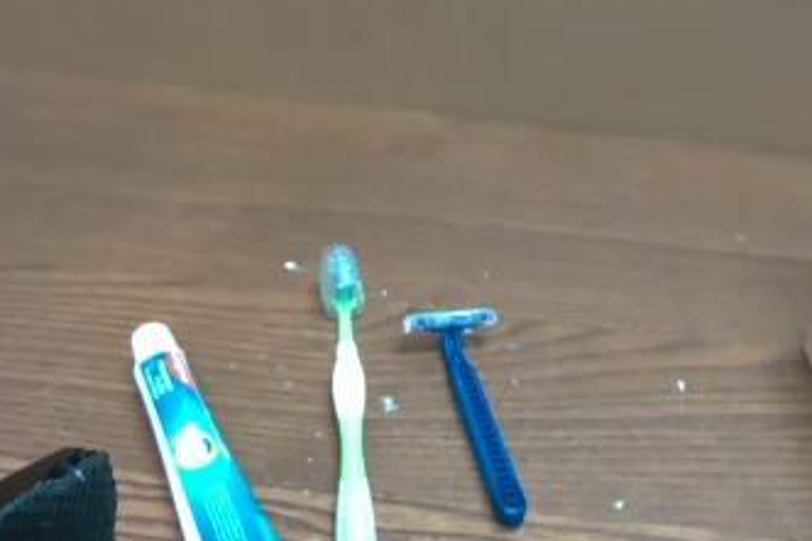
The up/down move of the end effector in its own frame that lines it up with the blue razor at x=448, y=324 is 5 in down.
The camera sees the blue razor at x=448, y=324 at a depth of 15 in.
